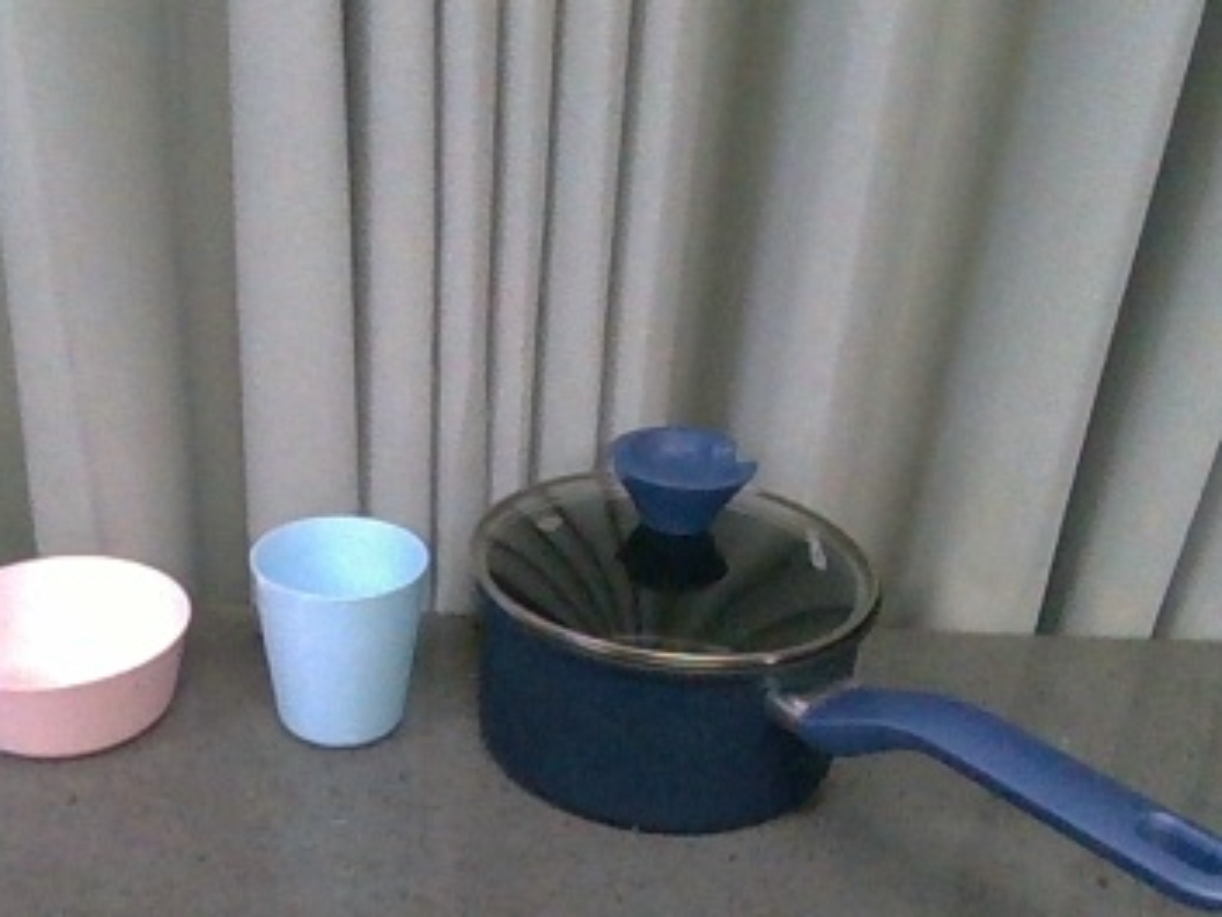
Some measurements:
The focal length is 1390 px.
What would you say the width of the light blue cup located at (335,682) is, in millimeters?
62 mm.
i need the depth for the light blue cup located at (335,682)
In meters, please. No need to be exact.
0.58 m.
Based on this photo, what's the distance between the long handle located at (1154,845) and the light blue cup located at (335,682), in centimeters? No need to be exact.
31 cm.
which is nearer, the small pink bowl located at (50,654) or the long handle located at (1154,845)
The long handle.
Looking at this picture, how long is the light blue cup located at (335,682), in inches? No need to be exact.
4 in.
